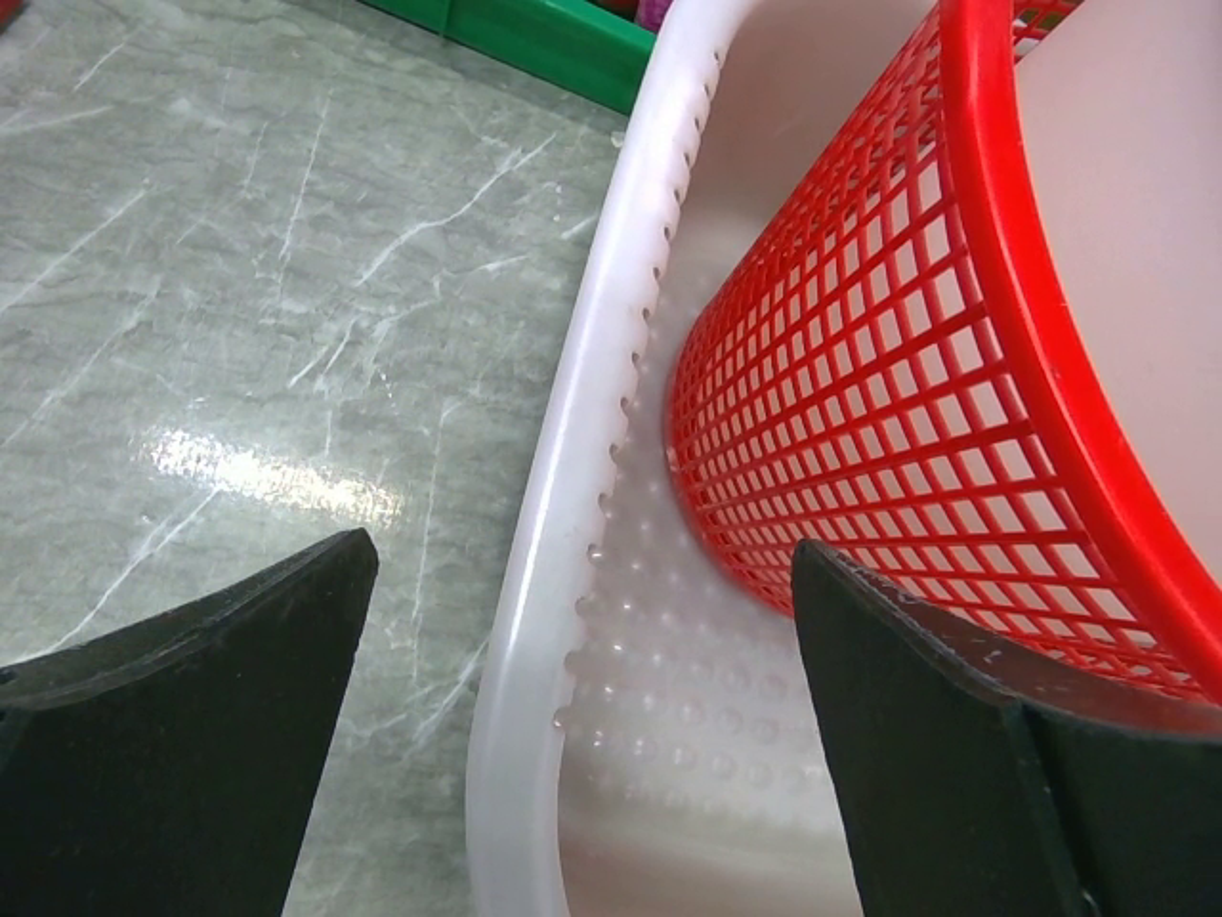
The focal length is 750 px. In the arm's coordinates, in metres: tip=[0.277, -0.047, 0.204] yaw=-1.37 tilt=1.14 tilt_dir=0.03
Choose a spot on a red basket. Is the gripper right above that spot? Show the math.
Red basket: at (884, 390)
Where the gripper would land: (556, 559)
Gap right in the image ≈ 0.074 m
Gap up in the image ≈ 0.041 m
Image right, in the arm's axes = (cos(yaw), sin(yaw)) = (cos(-1.37), sin(-1.37)) = (0.199, -0.980)
Image up, in the arm's axes = (-sin(yaw), cos(yaw)) = (0.980, 0.199)
Move = gap right · image right + gap up · image up = 0.074 · (0.199, -0.980) + 0.041 · (0.980, 0.199) = (0.055, -0.064) m
Goal = tip + move = (0.277, -0.047) + (0.055, -0.064) = (0.332, -0.111) m
Length of the move = √(0.055² + (-0.064)²) = 0.084 m
Lined up (within 0.02 m)? 0.084 ≥ 0.02, so no
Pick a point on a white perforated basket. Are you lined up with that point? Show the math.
White perforated basket: at (646, 778)
Where the gripper would land: (556, 559)
Gap right in the image ≈ 0.084 m
Gap up in the image ≈ -0.073 m
Image right, in the arm's axes = (cos(yaw), sin(yaw)) = (cos(-1.37), sin(-1.37)) = (0.199, -0.980)
Image up, in the arm's axes = (-sin(yaw), cos(yaw)) = (0.980, 0.199)
Move = gap right · image right + gap up · image up = 0.084 · (0.199, -0.980) + (-0.073) · (0.980, 0.199) = (-0.055, -0.097) m
Goal = tip + move = (0.277, -0.047) + (-0.055, -0.097) = (0.222, -0.144) m
Length of the move = √((-0.055)² + (-0.097)²) = 0.112 m
Lined up (within 0.02 m)? 0.112 ≥ 0.02, so no
